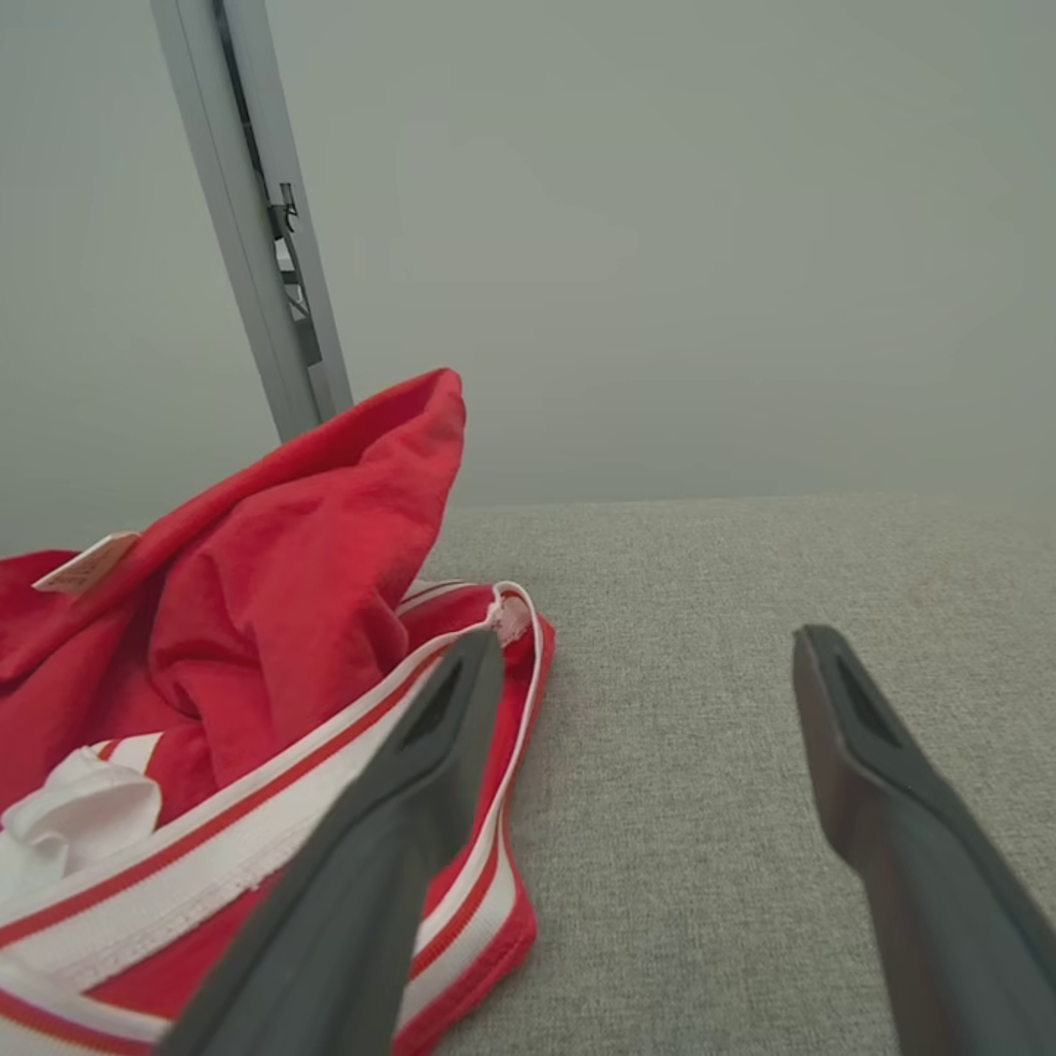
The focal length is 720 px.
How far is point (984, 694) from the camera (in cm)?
25.6
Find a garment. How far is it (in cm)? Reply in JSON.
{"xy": [255, 629], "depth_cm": 20.0}
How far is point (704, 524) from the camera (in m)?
0.38
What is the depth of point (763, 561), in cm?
33.5
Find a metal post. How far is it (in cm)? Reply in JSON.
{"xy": [250, 206], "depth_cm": 54.4}
